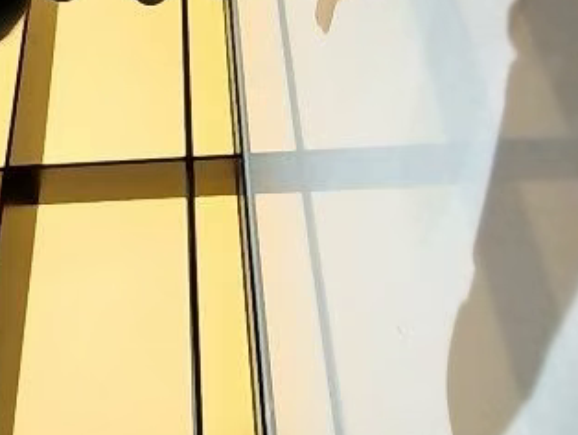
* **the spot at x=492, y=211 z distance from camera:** 9.4 centimetres
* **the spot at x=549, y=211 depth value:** 8.1 centimetres
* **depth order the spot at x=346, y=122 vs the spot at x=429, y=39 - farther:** the spot at x=346, y=122
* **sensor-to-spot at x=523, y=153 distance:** 8.6 centimetres
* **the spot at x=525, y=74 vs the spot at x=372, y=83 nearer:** the spot at x=525, y=74
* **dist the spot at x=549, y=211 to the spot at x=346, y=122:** 8.4 centimetres
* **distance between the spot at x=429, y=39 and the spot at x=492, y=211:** 3.4 centimetres
